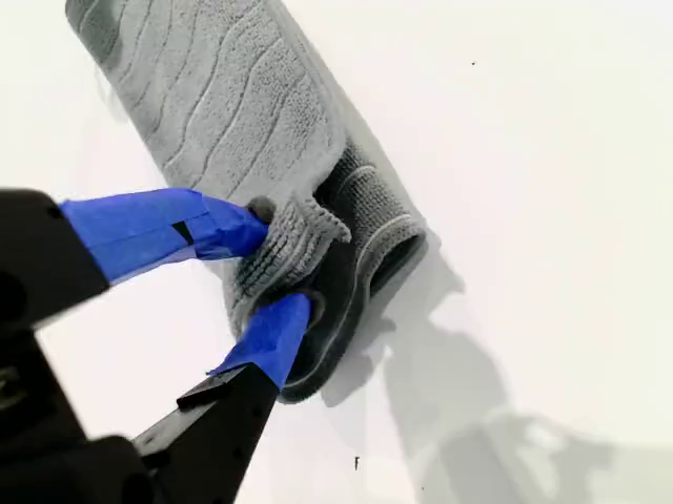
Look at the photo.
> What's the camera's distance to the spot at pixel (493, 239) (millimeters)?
152
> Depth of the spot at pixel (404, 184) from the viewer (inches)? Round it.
7
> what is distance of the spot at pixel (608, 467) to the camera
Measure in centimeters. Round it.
13
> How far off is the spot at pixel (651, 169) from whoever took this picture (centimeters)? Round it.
12
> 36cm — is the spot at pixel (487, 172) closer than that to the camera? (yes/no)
yes
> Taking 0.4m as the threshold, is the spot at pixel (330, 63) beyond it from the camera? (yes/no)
no
